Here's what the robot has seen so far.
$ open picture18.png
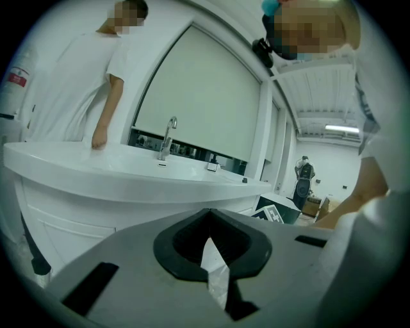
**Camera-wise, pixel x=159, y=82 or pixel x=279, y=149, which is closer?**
Pixel x=159, y=82.

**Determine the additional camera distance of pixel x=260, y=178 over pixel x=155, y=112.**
5.0 ft.

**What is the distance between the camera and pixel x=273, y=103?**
6.0 ft.

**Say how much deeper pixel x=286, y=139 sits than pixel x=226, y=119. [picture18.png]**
4.4 ft.

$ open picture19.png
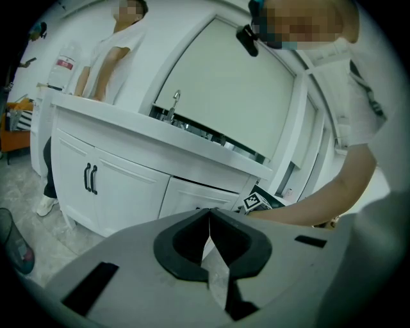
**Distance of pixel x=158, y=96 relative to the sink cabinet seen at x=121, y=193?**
2.8 ft.

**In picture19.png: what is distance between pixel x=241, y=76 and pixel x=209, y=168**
3.8 ft.

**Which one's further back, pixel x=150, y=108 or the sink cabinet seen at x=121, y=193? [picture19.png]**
Pixel x=150, y=108.

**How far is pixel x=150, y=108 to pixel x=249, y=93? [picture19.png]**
3.4 ft.

